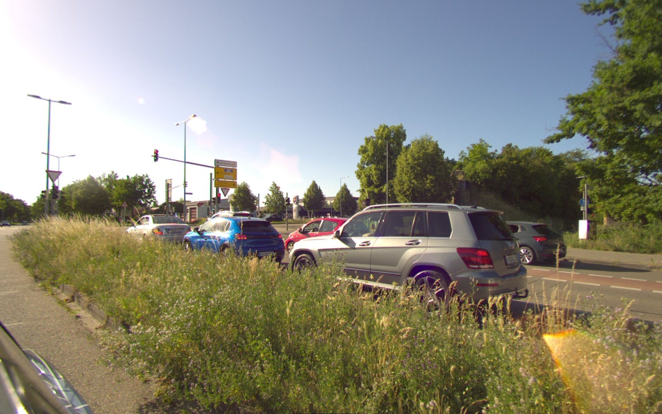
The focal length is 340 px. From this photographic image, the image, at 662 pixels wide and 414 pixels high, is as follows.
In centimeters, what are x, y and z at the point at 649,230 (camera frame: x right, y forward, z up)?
(1483, 1577, -110)

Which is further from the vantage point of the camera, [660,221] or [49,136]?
[49,136]

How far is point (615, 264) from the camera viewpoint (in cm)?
1177

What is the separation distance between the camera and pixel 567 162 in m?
47.6

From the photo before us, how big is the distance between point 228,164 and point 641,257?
86.5ft

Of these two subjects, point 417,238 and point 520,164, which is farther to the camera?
point 520,164

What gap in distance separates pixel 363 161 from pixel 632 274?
3548 cm

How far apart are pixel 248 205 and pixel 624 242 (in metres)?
60.9

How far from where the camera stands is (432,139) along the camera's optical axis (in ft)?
91.1

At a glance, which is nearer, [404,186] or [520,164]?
[404,186]

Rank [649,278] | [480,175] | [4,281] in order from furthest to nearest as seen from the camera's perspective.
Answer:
[480,175]
[649,278]
[4,281]

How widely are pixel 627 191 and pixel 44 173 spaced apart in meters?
33.8

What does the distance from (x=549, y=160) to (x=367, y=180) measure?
862 inches

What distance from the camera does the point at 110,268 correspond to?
7151 mm

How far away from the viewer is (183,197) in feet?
130

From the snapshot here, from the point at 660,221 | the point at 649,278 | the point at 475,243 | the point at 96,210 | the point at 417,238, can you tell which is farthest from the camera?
the point at 96,210

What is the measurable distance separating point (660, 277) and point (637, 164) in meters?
11.6

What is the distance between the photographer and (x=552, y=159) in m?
42.7

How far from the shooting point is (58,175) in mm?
21013

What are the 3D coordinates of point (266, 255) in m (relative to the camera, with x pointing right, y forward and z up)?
(-1.62, 9.30, -1.31)

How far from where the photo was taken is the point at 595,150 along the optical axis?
15.1 meters

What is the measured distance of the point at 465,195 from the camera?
89.3ft

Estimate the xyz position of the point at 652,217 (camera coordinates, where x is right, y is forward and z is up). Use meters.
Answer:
(14.69, 15.47, -0.49)
